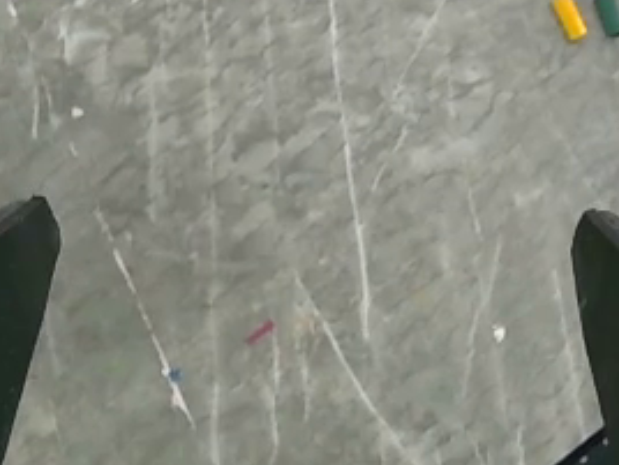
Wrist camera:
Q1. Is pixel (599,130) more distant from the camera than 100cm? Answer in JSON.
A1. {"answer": false}

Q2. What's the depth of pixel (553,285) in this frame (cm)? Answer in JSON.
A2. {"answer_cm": 51.3}

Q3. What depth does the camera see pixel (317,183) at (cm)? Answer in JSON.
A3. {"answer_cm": 46.0}

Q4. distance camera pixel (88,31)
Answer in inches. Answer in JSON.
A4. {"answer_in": 16.7}

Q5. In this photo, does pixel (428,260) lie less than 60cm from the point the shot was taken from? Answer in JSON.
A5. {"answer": true}

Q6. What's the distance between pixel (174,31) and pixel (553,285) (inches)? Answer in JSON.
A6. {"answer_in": 9.9}

